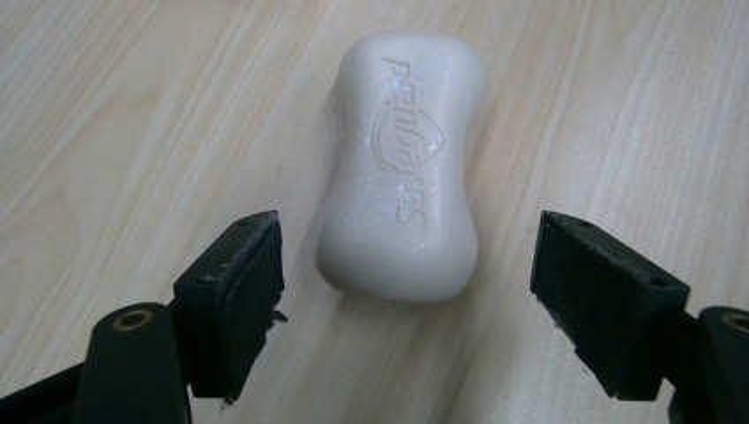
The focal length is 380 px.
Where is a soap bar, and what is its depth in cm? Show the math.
Location: (401, 163)
Edges: (392, 299), (401, 32)
Span in the image = sqrt((401 - 392)^2 + (299 - 32)^2) = 267 px
Physical span ≈ 8.7 cm
Depth = focal length * physical span / span in the image = 380 * 8.7 / 267 = 12.4 cm
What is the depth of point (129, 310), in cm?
6.8
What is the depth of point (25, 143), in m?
0.162
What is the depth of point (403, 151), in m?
0.116
